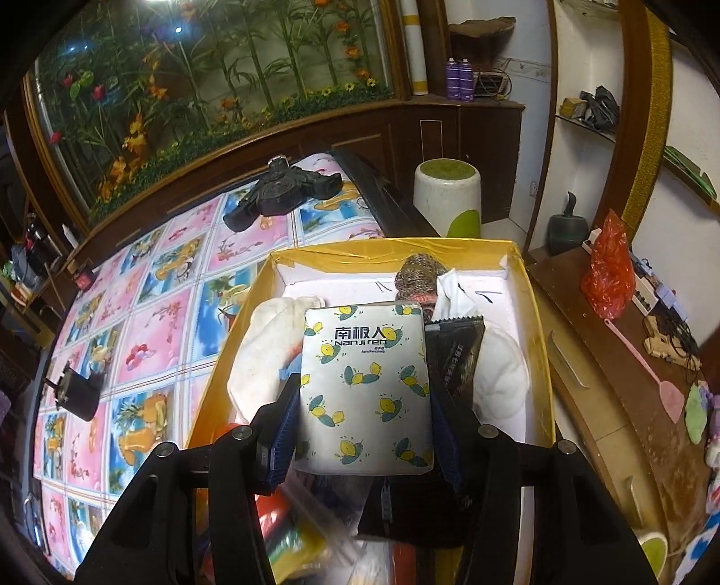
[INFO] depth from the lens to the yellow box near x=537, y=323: 7.0 inches
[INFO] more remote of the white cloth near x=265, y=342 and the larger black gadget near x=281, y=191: the larger black gadget
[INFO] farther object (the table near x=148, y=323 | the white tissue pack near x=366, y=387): the table
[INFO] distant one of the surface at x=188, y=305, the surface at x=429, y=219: the surface at x=429, y=219
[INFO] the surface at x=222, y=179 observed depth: 42.0 inches
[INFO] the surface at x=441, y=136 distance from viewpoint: 44.5 inches
